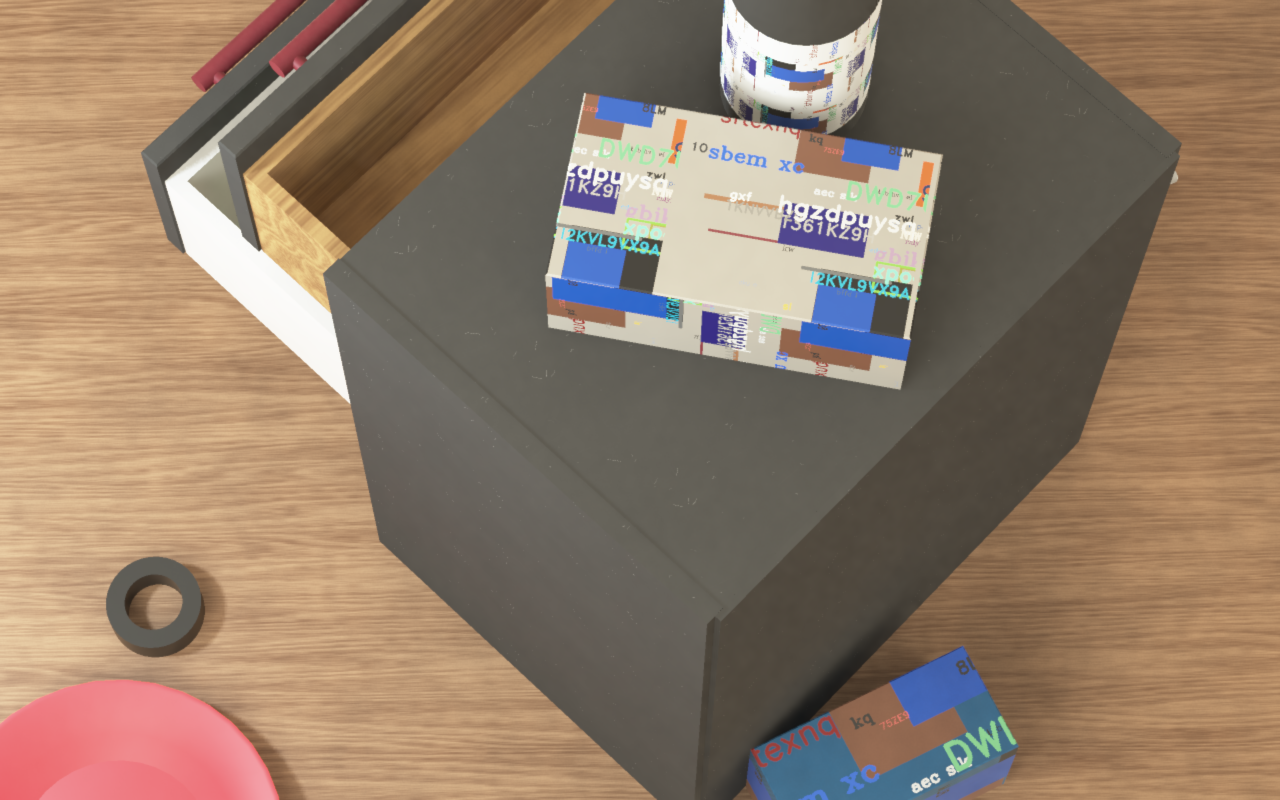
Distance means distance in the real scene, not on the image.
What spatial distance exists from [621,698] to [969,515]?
0.221 meters

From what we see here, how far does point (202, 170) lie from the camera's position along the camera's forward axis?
184.1cm

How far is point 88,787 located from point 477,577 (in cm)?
25.9

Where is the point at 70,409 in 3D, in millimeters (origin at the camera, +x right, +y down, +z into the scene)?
(-324, 5, 2043)

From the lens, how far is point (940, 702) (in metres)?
1.900

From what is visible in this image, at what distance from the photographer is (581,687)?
1894 millimetres

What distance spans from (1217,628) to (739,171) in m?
0.546

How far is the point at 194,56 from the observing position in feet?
6.952

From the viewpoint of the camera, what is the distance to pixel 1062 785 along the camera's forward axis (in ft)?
6.459

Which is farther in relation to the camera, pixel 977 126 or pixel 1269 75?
pixel 1269 75

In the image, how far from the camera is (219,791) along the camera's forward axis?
6.419 ft

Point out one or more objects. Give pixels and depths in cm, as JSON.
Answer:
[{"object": "box", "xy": [741, 240], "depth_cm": 157.8}]

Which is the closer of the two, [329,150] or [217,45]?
[329,150]

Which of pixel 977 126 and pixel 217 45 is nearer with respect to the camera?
pixel 977 126

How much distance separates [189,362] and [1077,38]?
557mm

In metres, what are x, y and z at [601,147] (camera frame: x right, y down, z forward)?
(-0.017, -0.112, 1.593)

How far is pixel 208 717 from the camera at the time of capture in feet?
6.425

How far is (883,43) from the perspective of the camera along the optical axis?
168.2cm
